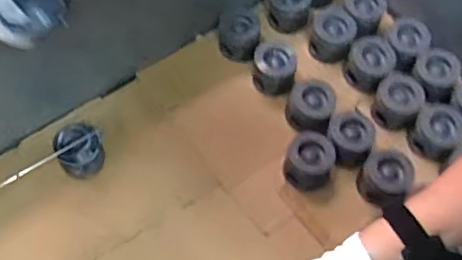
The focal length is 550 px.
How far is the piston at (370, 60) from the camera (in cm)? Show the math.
Endpoints: (387, 42), (350, 83)
Physical size ≈ 11.6 cm
Size in the image = √((387 - 350)² + (83 - 42)²) = 55 px
Distance = focal length · physical size / size in the image = 550 · 11.6 / 55 = 116.0 cm
